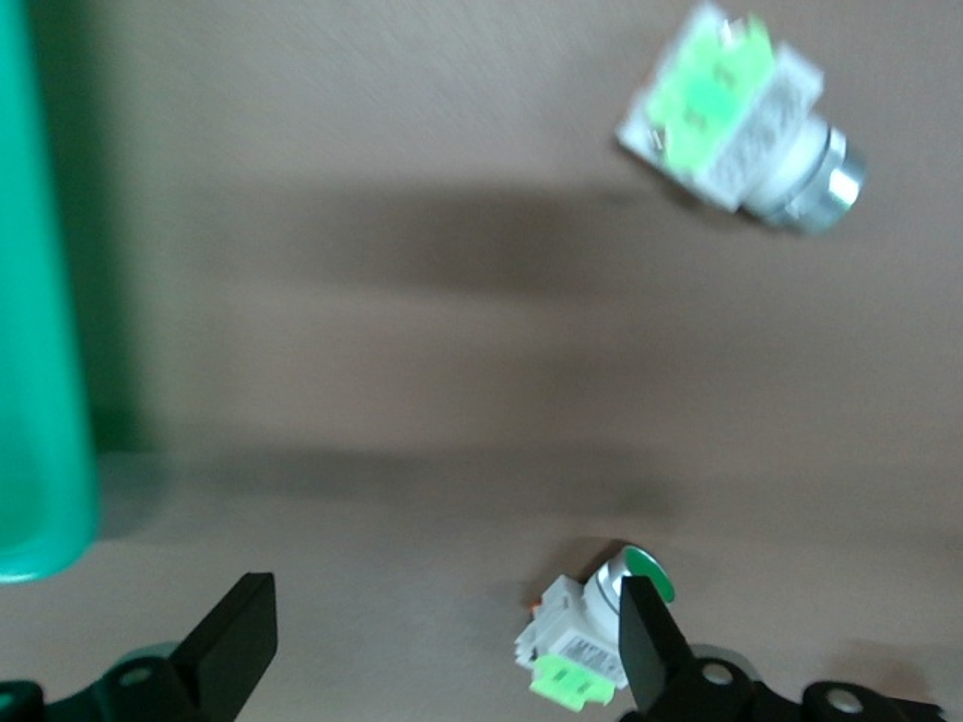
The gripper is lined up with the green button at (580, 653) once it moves 1.8 inches right and 1.9 inches down.
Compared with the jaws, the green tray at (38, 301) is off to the left.
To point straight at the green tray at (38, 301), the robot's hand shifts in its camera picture up.
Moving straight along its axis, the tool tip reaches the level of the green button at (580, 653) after 1.9 inches.
